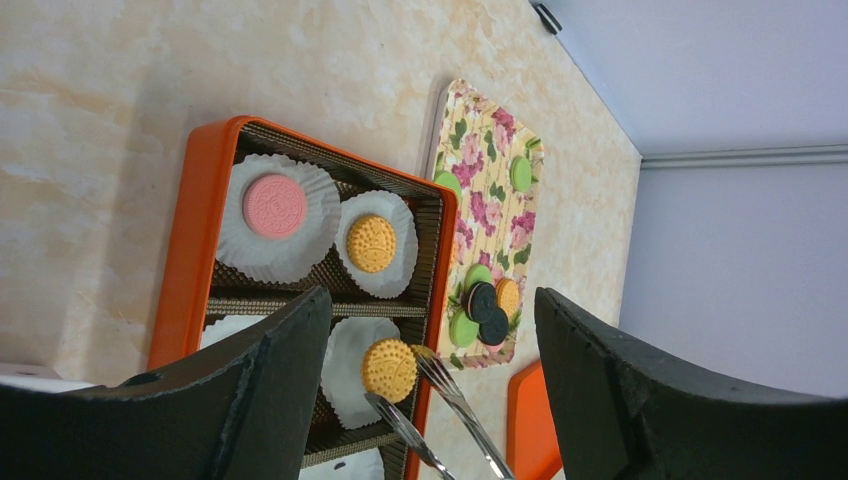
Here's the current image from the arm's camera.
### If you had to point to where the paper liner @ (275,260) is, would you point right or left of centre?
left

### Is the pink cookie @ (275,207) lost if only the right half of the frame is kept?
yes

